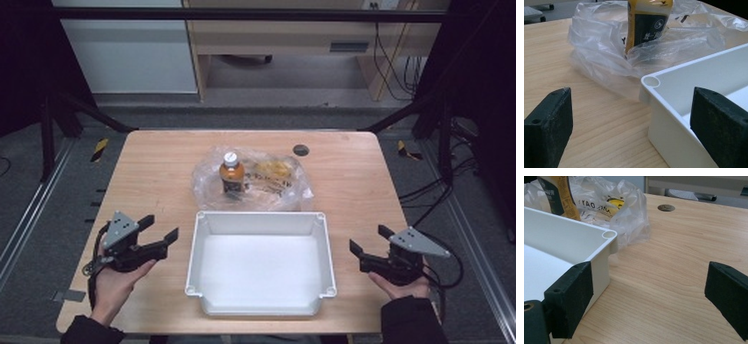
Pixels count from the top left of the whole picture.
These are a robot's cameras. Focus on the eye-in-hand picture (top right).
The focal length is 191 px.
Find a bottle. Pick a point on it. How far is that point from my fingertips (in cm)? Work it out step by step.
Where the fingertips would meet: at (629, 102), depth ≈ 11.4 cm
Bottle: at (648, 14), depth ≈ 23.4 cm
Forward = object depth - fingertip depth = 23.4 - 11.4 = 12.0 cm
Right of the fingertips ≈ 3.4 cm
Down from the fingertips ≈ -10.0 cm
Distance = √(forward² + right² + down²) = √(12.0² + 3.4² + (-10.0)²) = 16.0 cm
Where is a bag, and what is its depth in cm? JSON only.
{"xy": [602, 45], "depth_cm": 22.5}
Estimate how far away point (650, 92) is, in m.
0.176
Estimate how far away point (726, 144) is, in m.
0.075
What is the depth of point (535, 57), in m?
0.346
